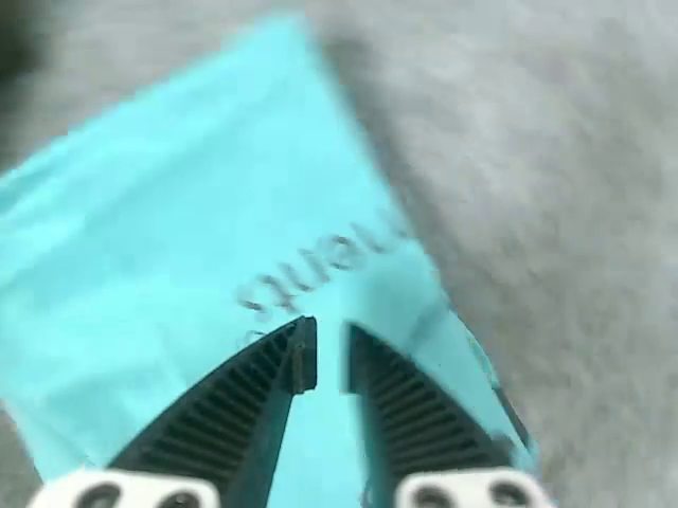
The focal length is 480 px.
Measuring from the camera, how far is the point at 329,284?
16.6cm

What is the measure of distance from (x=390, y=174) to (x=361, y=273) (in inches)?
1.44

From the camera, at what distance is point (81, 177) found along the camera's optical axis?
15.6 cm

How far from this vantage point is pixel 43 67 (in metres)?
0.15

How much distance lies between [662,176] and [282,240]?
5.49 inches

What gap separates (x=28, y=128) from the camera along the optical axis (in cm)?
15.8

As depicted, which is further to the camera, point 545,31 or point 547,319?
point 547,319

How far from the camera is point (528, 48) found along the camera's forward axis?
0.16m

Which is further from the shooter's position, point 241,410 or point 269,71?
point 269,71

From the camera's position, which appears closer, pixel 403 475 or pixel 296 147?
pixel 403 475

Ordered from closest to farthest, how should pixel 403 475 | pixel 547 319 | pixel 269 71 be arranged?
pixel 403 475, pixel 269 71, pixel 547 319

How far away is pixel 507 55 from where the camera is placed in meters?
0.16

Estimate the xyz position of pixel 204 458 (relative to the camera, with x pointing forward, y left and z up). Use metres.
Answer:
(0.082, 0.025, -0.035)

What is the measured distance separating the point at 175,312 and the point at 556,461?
0.536 ft

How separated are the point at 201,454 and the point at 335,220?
95 mm

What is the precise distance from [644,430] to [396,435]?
161 mm

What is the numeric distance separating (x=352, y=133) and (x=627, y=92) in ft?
0.32

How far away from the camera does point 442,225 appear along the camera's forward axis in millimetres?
174

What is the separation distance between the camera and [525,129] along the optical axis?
6.60 inches

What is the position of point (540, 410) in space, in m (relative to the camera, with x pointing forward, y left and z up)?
(0.193, -0.077, -0.063)

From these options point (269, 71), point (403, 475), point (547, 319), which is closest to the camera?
point (403, 475)

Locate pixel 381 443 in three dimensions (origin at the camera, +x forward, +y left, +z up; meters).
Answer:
(0.088, -0.006, -0.035)

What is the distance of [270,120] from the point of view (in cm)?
15.5
